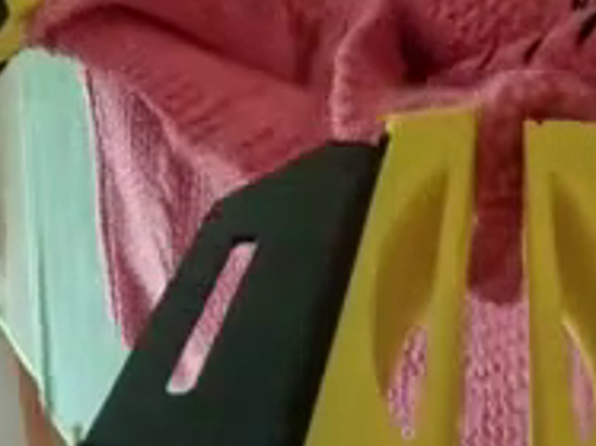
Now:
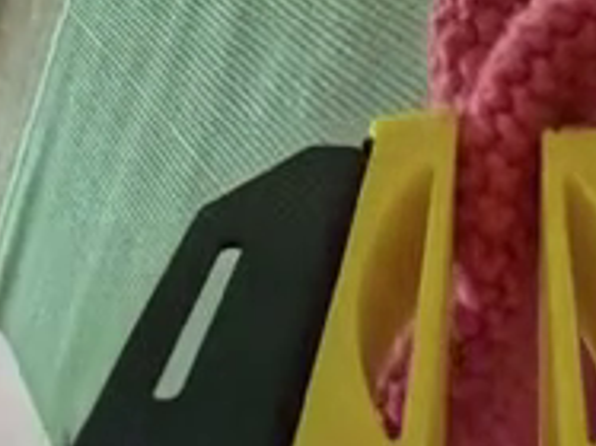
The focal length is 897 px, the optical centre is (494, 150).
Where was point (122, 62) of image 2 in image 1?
[59, 151]
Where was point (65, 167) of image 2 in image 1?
[54, 257]
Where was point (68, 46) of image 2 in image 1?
[32, 157]
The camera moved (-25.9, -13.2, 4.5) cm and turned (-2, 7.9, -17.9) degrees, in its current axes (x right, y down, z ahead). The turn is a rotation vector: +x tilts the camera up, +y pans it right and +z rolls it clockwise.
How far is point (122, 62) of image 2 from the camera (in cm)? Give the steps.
Same point in image 1: (59, 151)
Lens distortion: too large to triangulate
Depth ≈ 95.4 cm
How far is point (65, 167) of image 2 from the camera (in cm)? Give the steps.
Same point in image 1: (54, 257)
Lens distortion: too large to triangulate
Depth ≈ 104.1 cm
